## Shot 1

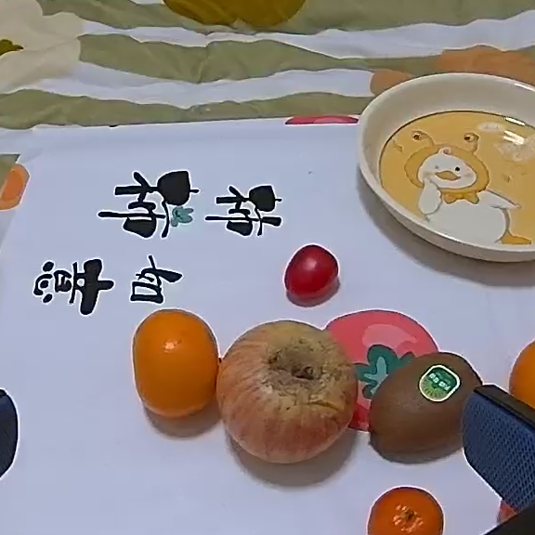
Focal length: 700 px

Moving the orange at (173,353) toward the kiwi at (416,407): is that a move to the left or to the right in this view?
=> right
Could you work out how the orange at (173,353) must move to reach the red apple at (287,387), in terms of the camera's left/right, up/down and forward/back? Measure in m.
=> right: 0.056 m; down: 0.010 m; back: 0.033 m
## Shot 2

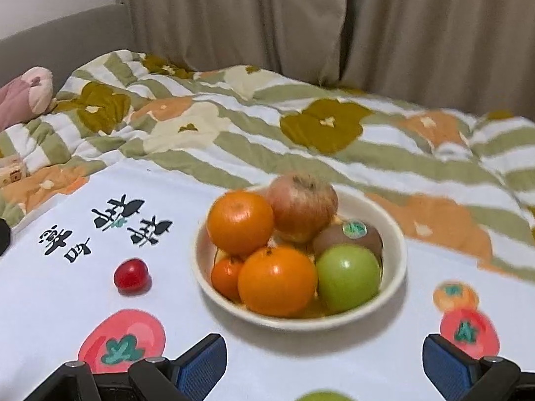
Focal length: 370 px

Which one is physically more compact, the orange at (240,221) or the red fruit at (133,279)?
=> the red fruit
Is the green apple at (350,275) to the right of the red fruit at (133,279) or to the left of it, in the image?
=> right
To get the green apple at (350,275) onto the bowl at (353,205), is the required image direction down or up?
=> up
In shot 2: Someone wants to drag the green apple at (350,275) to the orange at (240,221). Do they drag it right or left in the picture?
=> left
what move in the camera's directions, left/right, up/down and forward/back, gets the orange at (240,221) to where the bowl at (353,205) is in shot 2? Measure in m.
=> right: 0.100 m; up: 0.025 m; forward: 0.100 m
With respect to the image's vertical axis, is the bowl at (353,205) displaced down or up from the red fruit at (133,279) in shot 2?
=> up
